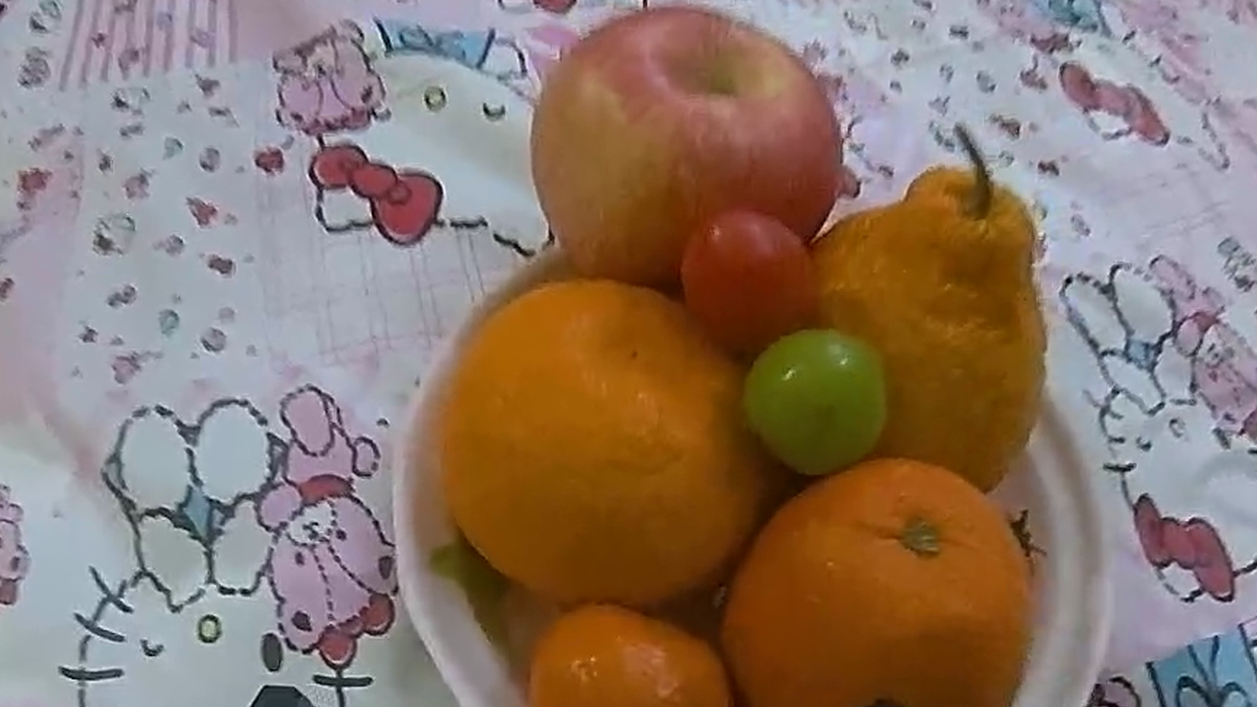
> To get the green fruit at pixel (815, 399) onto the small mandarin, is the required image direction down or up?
down
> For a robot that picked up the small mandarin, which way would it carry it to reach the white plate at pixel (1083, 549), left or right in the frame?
right
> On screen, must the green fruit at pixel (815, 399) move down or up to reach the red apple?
up
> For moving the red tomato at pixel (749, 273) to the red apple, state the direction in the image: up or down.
up
